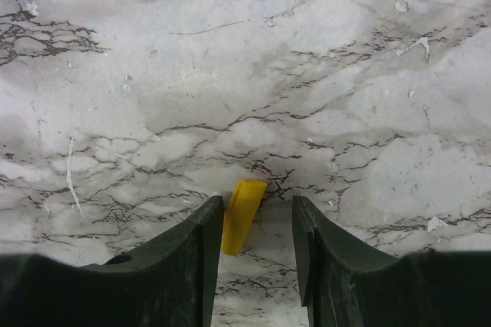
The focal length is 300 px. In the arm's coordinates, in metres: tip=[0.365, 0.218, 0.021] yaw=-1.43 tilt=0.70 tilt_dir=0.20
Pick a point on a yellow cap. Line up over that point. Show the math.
Yellow cap: at (249, 190)
Spot straight below the gripper: (258, 201)
Error right in the picture: about -0.005 m
Error up in the picture: about 0.007 m
Picture right, in the arm's axes = (cos(yaw), sin(yaw)) = (cos(-1.43), sin(-1.43)) = (0.140, -0.990)
Picture up, in the arm's axes = (-sin(yaw), cos(yaw)) = (0.990, 0.140)
Move = error right * picture right + error up * picture up = -0.005 * (0.140, -0.990) + 0.007 * (0.990, 0.140) = (0.006, 0.006) m
New position = tip + move = (0.365, 0.218) + (0.006, 0.006) = (0.371, 0.224) m
Length of the move = sqrt(0.006^2 + 0.006^2) = 0.008 m
Lined up before the move (within 0.02 m)? 0.008 < 0.02, so yes
